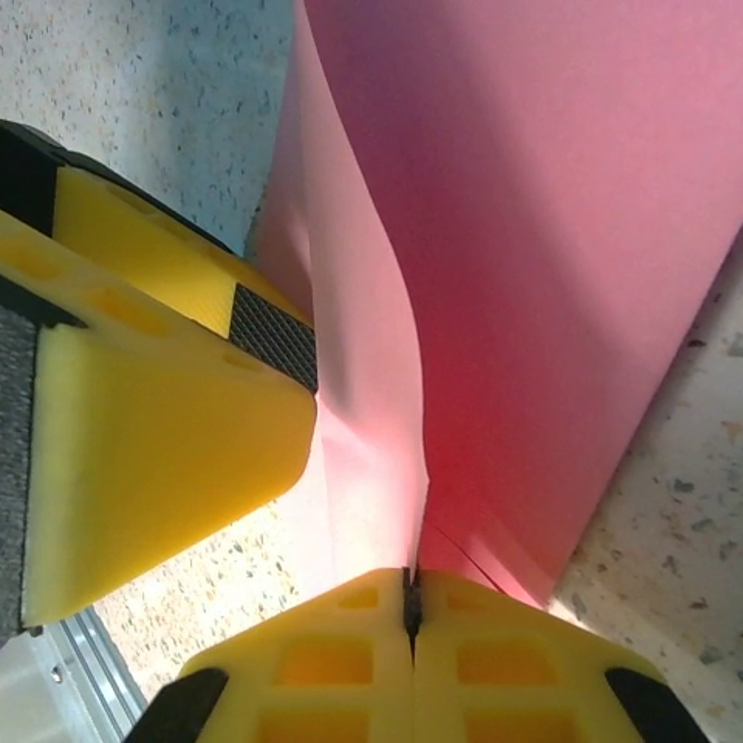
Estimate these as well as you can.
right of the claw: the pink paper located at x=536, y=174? Yes.
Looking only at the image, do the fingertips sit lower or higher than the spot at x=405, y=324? Lower.
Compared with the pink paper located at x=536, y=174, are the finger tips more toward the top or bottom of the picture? Bottom.
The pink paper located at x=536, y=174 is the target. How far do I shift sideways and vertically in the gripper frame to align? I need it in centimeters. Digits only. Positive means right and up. (1.7, 6.0)
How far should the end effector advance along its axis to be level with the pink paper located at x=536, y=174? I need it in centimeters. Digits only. 2.2
